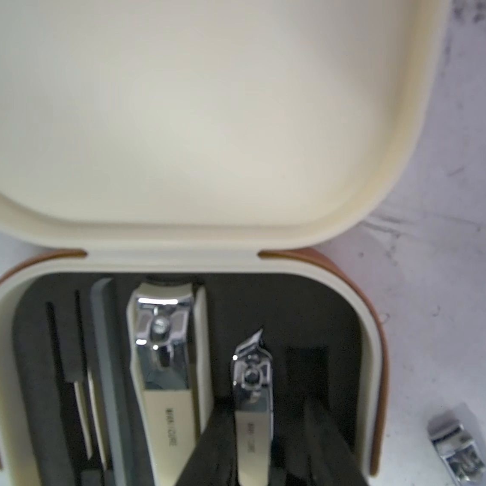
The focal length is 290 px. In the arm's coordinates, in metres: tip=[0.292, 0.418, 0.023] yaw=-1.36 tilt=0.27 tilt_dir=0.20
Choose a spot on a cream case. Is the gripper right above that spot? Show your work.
Cream case: at (159, 136)
Where the gripper would land: (269, 416)
Offset right in the image ≈ -0.024 m
Offset up in the image ≈ 0.079 m
Image right, in the arm's axes = (cos(yaw), sin(yaw)) = (cos(-1.36), sin(-1.36)) = (0.209, -0.978)
Image up, in the arm's axes = (-sin(yaw), cos(yaw)) = (0.978, 0.209)
Move = offset right × image right + offset up × image up = -0.024 × (0.209, -0.978) + 0.079 × (0.978, 0.209) = (0.072, 0.040) m
New position = tip + move = (0.292, 0.418) + (0.072, 0.040) = (0.364, 0.458) m
Distance to move = √(0.072² + 0.040²) = 0.082 m
Lined up (within 0.02 m)? 0.082 ≥ 0.02, so no
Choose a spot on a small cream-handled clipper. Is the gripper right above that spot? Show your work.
Small cream-handled clipper: at (251, 359)
Where the gripper would land: (269, 416)
Offset right in the image ≈ -0.005 m
Offset up in the image ≈ 0.025 m
Image right, in the arm's axes = (cos(yaw), sin(yaw)) = (cos(-1.36), sin(-1.36)) = (0.209, -0.978)
Image up, in the arm's axes = (-sin(yaw), cos(yaw)) = (0.978, 0.209)
Move = offset right × image right + offset up × image up = -0.005 × (0.209, -0.978) + 0.025 × (0.978, 0.209) = (0.023, 0.010) m
New position = tip + move = (0.292, 0.418) + (0.023, 0.010) = (0.315, 0.428) m
Distance to move = √(0.023² + 0.010²) = 0.025 m
Lined up (within 0.02 m)? 0.025 ≥ 0.02, so no
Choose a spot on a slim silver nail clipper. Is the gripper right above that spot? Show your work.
Slim silver nail clipper: at (453, 443)
Where the gripper would land: (269, 416)
Offset right in the image ≈ 0.065 m
Offset up in the image ≈ -0.012 m
Image right, in the arm's axes = (cos(yaw), sin(yaw)) = (cos(-1.36), sin(-1.36)) = (0.209, -0.978)
Image up, in the arm's axes = (-sin(yaw), cos(yaw)) = (0.978, 0.209)
Move = offset right × image right + offset up × image up = 0.065 × (0.209, -0.978) + (-0.012) × (0.978, 0.209) = (0.002, -0.066) m
New position = tip + move = (0.292, 0.418) + (0.002, -0.066) = (0.294, 0.352) m
Distance to move = √(0.002² + (-0.066)²) = 0.066 m
Lined up (within 0.02 m)? 0.066 ≥ 0.02, so no
